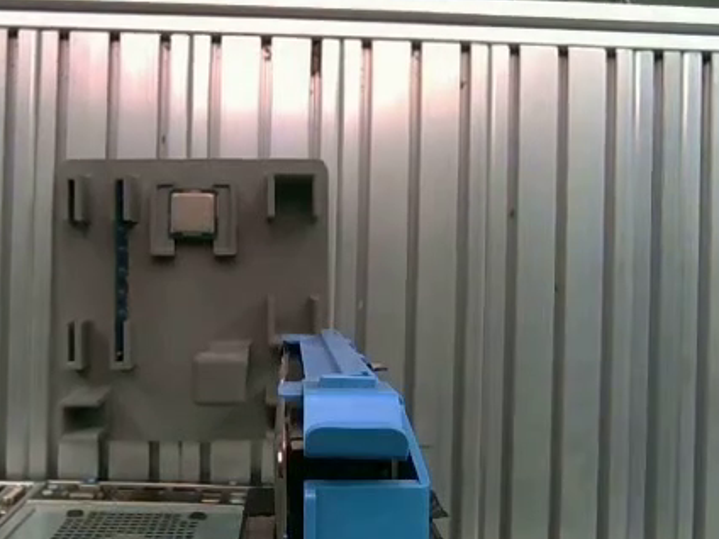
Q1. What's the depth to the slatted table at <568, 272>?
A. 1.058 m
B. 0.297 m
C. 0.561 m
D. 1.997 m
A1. C.

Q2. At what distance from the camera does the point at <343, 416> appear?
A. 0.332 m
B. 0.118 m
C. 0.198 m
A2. B.

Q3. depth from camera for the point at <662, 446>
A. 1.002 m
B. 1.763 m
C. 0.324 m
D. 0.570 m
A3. D.

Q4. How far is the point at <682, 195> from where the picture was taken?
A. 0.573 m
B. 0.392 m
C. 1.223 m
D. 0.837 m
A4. A.

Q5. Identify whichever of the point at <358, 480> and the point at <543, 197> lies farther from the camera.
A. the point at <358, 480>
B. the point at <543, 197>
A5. B.

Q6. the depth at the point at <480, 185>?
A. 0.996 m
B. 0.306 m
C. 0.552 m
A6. C.

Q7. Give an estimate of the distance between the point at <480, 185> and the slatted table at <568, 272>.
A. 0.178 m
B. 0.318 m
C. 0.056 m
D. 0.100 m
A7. D.

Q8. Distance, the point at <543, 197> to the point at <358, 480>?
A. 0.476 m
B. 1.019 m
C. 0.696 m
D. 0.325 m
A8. A.

